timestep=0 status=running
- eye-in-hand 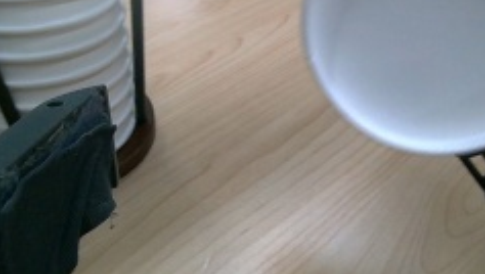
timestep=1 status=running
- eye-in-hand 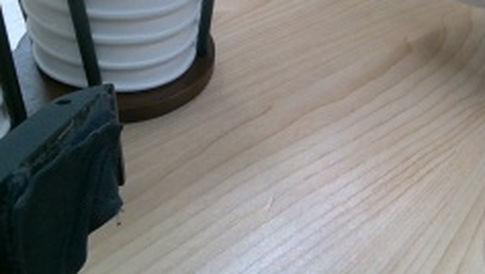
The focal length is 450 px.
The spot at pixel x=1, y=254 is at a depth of 6.6 cm.
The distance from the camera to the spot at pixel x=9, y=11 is 29.1 cm.
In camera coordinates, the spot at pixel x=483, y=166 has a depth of 23.0 cm.
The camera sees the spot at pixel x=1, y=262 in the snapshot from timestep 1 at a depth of 6.7 cm.
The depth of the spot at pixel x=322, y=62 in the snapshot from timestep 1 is 28.2 cm.
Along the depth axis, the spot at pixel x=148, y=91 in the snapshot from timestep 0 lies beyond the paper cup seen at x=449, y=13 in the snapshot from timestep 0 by 21.4 cm.
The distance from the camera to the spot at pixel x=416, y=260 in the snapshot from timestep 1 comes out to 18.8 cm.
